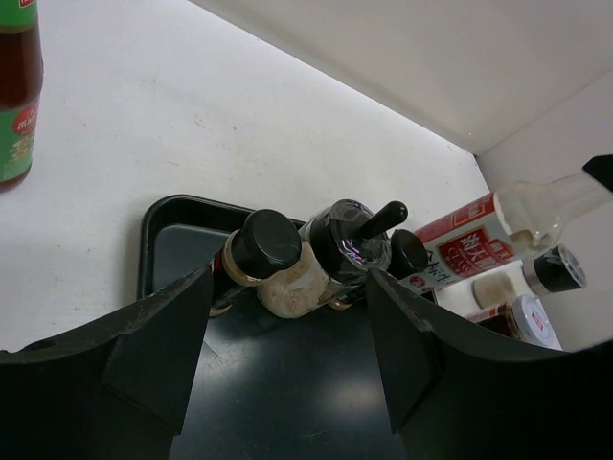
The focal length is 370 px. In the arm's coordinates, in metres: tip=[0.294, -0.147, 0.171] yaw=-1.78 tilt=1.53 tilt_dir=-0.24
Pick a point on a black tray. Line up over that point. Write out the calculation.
Black tray: pixel (285, 388)
Where the gripper would land: (156, 373)
Gap right in the picture ≈ 0.105 m
Gap up in the picture ≈ 0.006 m (measured parallel to the ground, though from here the point appears below the landing spot)
Picture right, in the arm's axes = (cos(yaw), sin(yaw)) = (cos(-1.78), sin(-1.78)) = (-0.208, -0.978)
Picture up, in the arm's axes = (-sin(yaw), cos(yaw)) = (0.978, -0.208)
Move = gap right × picture right + gap up × picture up = 0.105 × (-0.208, -0.978) + 0.006 × (0.978, -0.208) = (-0.016, -0.104) m
New position = tip + move = (0.294, -0.147) + (-0.016, -0.104) = (0.278, -0.251) m
Length of the move = √((-0.016)² + (-0.104)²) = 0.105 m
Already lined up (within 0.02 m)? 0.105 ≥ 0.02, so no
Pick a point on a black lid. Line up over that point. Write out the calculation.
Black lid: pixel (266, 246)
Where the gripper would land: (156, 373)
Gap right in the picture ≈ 0.019 m
Gap up in the picture ≈ 0.051 m
Picture right, in the arm's axes = (cos(yaw), sin(yaw)) = (cos(-1.78), sin(-1.78)) = (-0.208, -0.978)
Picture up, in the arm's axes = (-sin(yaw), cos(yaw)) = (0.978, -0.208)
Move = gap right × picture right + gap up × picture up = 0.019 × (-0.208, -0.978) + 0.051 × (0.978, -0.208) = (0.046, -0.029) m
New position = tip + move = (0.294, -0.147) + (0.046, -0.029) = (0.340, -0.176) m
Length of the move = √(0.046² + (-0.029)²) = 0.054 m
Already lined up (within 0.02 m)? 0.054 ≥ 0.02, so no
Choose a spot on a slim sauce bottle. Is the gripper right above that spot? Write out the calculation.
Slim sauce bottle: pixel (20, 40)
Where the gripper would land: (156, 373)
Gap right in the picture ≈ -0.127 m
Gap up in the picture ≈ 0.100 m
Picture right, in the arm's axes = (cos(yaw), sin(yaw)) = (cos(-1.78), sin(-1.78)) = (-0.208, -0.978)
Picture up, in the arm's axes = (-sin(yaw), cos(yaw)) = (0.978, -0.208)
Move = gap right × picture right + gap up × picture up = -0.127 × (-0.208, -0.978) + 0.100 × (0.978, -0.208) = (0.124, 0.103) m
New position = tip + move = (0.294, -0.147) + (0.124, 0.103) = (0.418, -0.044) m
Length of the move = √(0.124² + 0.103²) = 0.161 m
Lined up (within 0.02 m)? 0.161 ≥ 0.02, so no
